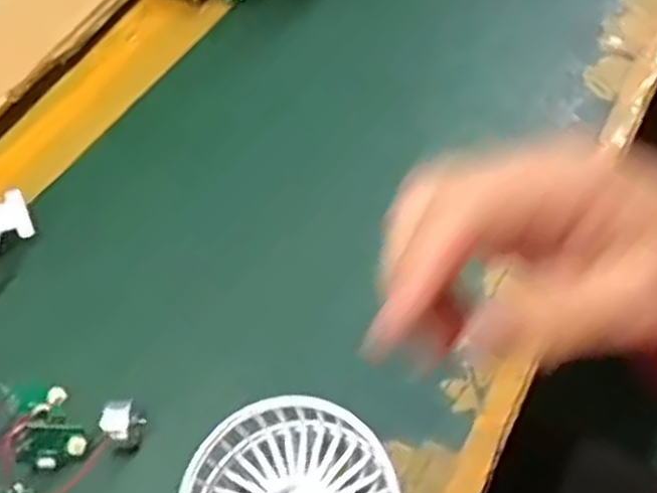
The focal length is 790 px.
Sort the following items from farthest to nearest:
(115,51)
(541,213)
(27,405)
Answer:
1. (115,51)
2. (27,405)
3. (541,213)

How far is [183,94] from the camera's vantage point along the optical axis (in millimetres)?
619

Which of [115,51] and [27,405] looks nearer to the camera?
[27,405]

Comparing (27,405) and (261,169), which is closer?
(27,405)

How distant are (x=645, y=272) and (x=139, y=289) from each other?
1.577ft

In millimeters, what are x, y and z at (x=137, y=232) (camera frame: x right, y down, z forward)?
(-149, -11, 631)

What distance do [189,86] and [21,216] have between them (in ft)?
0.64

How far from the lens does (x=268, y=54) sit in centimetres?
61.8

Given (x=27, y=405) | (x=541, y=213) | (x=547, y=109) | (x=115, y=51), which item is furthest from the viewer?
(x=115, y=51)

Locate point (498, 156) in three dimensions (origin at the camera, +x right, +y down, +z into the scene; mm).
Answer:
(47, -25, 216)

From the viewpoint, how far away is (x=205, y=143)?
0.63 m

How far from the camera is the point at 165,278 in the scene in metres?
0.64

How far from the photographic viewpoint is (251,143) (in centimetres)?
63.2

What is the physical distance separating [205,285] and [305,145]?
5.39 inches

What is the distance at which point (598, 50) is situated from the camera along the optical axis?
545 millimetres

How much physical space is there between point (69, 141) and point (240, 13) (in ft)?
0.53

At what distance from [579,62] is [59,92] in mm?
380

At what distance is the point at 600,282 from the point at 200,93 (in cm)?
46.6

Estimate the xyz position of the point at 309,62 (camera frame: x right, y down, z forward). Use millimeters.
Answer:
(-15, -146, 623)

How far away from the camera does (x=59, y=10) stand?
586 millimetres

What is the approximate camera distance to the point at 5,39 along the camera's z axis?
1.862ft

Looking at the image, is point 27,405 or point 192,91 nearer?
point 27,405

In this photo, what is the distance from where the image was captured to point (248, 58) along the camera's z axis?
617mm
